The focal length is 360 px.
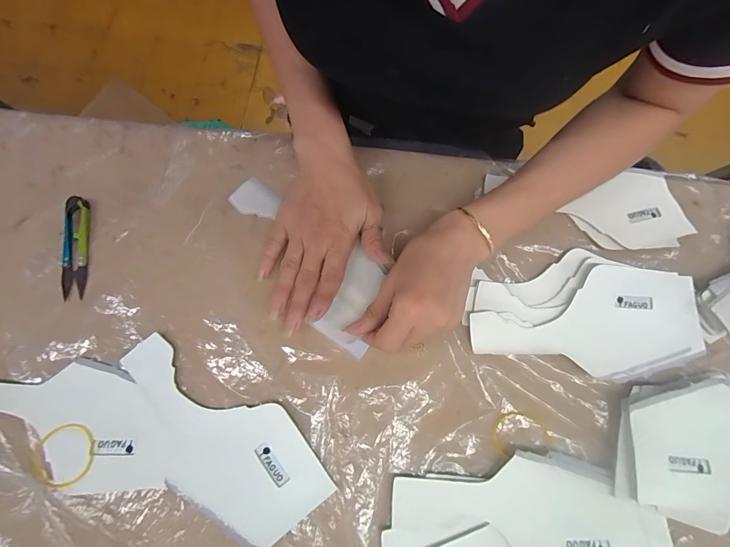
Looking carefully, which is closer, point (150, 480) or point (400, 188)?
point (150, 480)

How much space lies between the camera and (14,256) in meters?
0.32

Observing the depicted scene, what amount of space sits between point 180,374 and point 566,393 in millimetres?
331

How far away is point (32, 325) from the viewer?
31.1 cm

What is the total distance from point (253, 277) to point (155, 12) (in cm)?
162.2

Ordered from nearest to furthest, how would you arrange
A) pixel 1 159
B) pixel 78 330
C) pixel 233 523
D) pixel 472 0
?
1. pixel 472 0
2. pixel 233 523
3. pixel 78 330
4. pixel 1 159

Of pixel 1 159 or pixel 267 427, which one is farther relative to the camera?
pixel 1 159

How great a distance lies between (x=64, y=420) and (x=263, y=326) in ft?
0.56

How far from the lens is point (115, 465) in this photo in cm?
27.6

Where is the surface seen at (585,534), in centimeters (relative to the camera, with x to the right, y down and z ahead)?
(16.7, 19.7, 26.9)

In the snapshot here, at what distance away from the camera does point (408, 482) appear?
28.0 cm

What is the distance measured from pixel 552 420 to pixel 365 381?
161 millimetres

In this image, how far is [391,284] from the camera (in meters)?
0.29

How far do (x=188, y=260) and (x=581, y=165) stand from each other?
0.35 m

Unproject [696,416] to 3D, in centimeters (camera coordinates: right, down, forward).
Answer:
(26.8, 11.6, 28.8)

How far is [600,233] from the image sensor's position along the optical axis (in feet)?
1.15

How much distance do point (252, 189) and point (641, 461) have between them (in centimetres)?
40.3

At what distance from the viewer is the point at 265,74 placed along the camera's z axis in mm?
1275

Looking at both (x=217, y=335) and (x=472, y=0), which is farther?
(x=217, y=335)

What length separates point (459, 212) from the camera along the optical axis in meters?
0.29

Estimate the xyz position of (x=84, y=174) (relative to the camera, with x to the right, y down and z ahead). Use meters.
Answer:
(-0.278, -0.098, 0.352)

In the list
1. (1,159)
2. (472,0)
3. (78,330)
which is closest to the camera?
(472,0)

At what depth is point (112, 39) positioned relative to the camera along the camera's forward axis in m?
1.34
